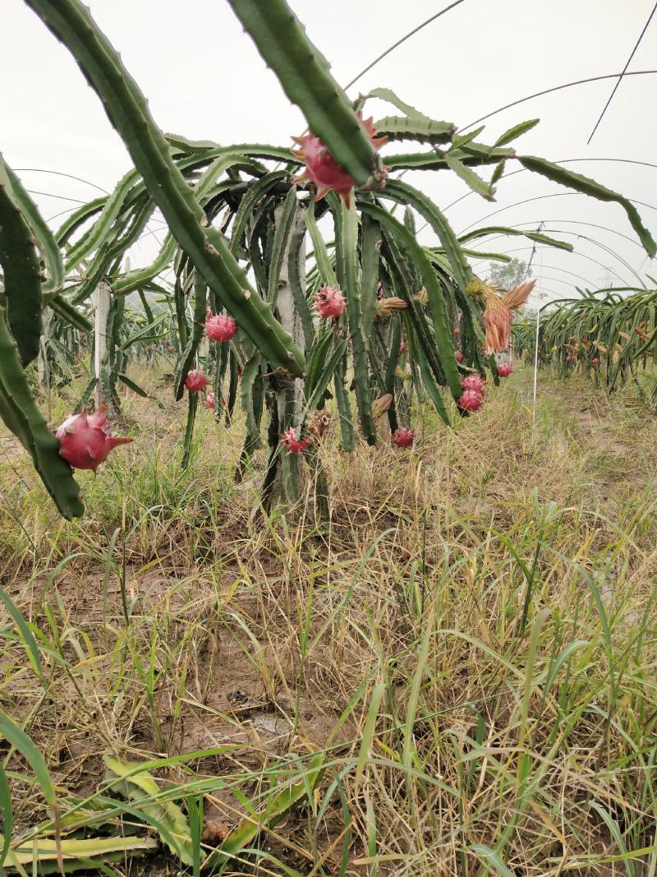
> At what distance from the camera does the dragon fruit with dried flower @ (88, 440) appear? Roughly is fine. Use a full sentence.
The camera is separated from the dragon fruit with dried flower @ (88, 440) by 108 cm.
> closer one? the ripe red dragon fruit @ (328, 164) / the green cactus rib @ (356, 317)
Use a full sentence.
Out of the ripe red dragon fruit @ (328, 164) and the green cactus rib @ (356, 317), closest to the camera is the ripe red dragon fruit.
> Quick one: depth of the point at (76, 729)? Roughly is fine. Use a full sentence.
The distance from the camera to the point at (76, 729) is 142 cm.
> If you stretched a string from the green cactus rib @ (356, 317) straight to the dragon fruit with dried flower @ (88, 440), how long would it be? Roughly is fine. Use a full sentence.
The real-world distance between the green cactus rib @ (356, 317) and the dragon fruit with dried flower @ (88, 440) is approximately 101 cm.
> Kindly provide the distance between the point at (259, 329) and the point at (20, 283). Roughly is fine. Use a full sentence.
The distance of the point at (259, 329) from the point at (20, 283) is about 41 cm.
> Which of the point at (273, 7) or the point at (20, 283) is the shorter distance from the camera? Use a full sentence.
Of the point at (273, 7) and the point at (20, 283), the lower depth value goes to the point at (273, 7).
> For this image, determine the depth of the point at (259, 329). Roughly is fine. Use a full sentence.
The camera sees the point at (259, 329) at a depth of 120 cm.
